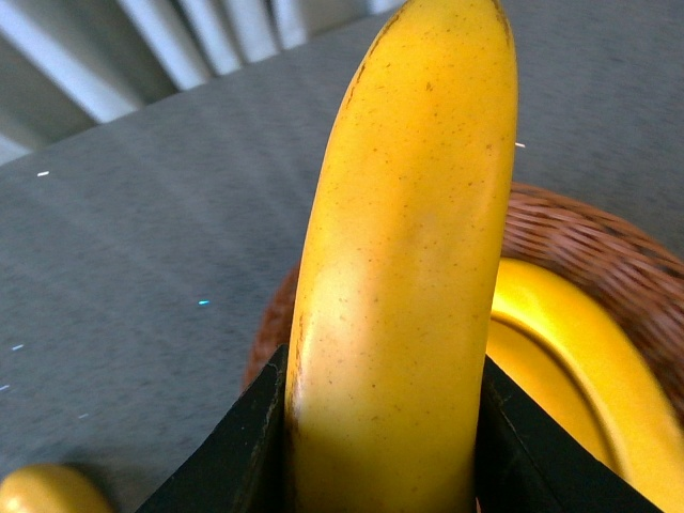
Prompt: Guess how far the spot at (657, 373) is from the lens. I need it in centimetres.
Response: 21.7cm.

Prompt: Which of the spot at (68, 47) or the spot at (530, 387) is the shorter distance from the camera?
Response: The spot at (530, 387).

Prompt: I need to know: is the spot at (449, 232) over 5cm from the camera?
Response: Yes.

Prompt: Less than 60cm from the camera: is that where the spot at (156, 378) is?
Response: Yes.

Prompt: Which has the larger distance to the camera, the spot at (108, 37) or the spot at (372, 161)?
Response: The spot at (108, 37).

Prompt: How far off is the spot at (530, 387) from the spot at (657, 373)? I need it in centimetres.
Response: 7.0cm.

